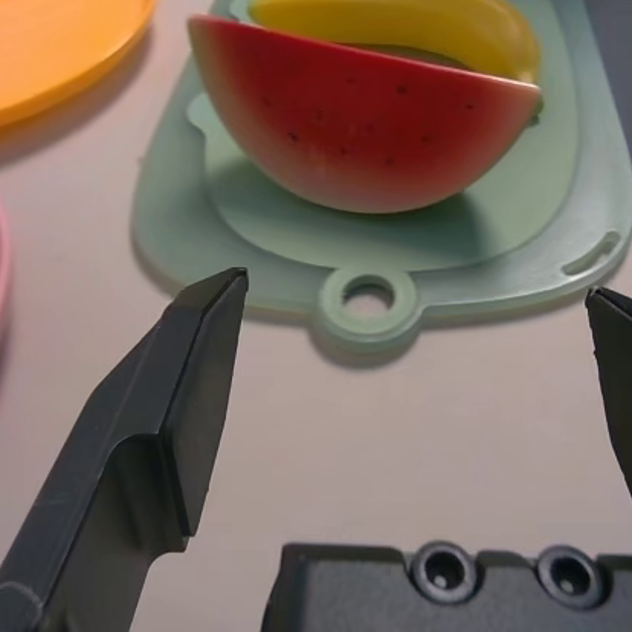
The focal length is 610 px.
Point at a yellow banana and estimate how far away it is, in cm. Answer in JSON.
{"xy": [455, 20], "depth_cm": 30.1}
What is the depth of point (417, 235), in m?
0.231
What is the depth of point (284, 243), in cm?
23.3
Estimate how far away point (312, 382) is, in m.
0.201
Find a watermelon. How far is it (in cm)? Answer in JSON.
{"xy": [357, 128], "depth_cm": 21.3}
